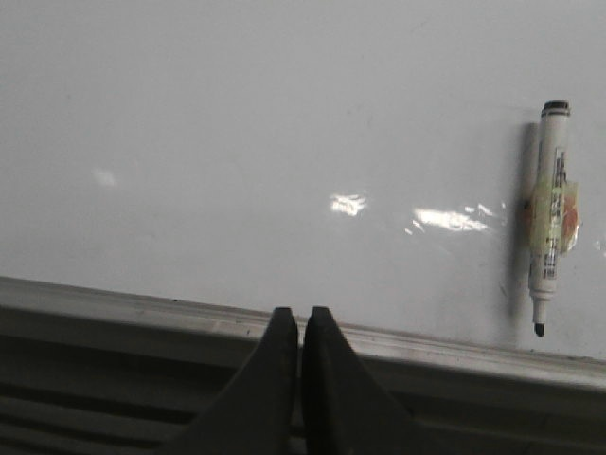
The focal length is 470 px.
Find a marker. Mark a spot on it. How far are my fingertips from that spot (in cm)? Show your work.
Where the fingertips would meet: at (301, 341), depth ≈ 11.6 cm
Marker: at (550, 242), depth ≈ 26.8 cm
Ahead = object depth − fingertip depth = 26.8 − 11.6 = 15.2 cm
Right of the fingertips ≈ 14.1 cm
Down from the fingertips ≈ -1.4 cm
Straight-line distance = √(ahead² + right² + down²) = √(15.2² + 14.1² + (-1.4)²) = 20.8 cm
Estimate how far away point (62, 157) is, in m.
0.300
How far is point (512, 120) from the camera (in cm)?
29.2
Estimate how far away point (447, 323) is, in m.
0.293
